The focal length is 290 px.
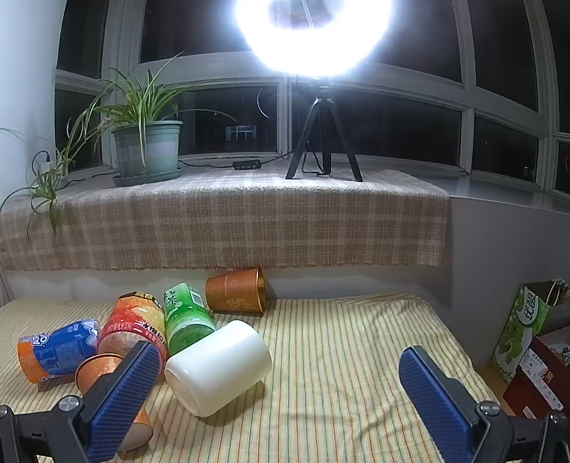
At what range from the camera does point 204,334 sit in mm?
319

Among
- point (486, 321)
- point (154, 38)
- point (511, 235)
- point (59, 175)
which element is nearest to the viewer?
point (59, 175)

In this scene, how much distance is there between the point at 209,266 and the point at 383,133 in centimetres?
105.1

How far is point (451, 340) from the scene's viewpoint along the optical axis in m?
0.364

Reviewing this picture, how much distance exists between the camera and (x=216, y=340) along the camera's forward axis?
0.278m

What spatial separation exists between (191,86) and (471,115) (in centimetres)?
129.3

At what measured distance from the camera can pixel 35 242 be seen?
416 millimetres

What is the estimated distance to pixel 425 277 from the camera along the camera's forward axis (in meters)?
0.507

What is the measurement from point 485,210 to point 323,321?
379 millimetres

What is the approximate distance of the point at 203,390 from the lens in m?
0.230

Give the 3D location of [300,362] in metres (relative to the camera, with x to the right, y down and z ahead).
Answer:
(0.020, 0.166, 0.342)

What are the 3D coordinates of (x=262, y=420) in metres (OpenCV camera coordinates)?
(-0.022, 0.193, 0.252)

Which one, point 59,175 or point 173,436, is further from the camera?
point 59,175

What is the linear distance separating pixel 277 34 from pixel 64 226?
53.0 centimetres

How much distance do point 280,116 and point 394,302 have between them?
2.964 feet

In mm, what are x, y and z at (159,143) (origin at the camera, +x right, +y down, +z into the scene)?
(-239, -174, 503)

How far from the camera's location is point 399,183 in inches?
19.86

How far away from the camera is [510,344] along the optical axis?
0.535 metres

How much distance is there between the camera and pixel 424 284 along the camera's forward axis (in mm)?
511

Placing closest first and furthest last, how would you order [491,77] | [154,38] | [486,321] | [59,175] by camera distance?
[59,175], [486,321], [154,38], [491,77]

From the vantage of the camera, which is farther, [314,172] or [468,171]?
[468,171]

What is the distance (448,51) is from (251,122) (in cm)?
104.2

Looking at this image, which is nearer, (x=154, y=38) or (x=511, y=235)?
(x=511, y=235)
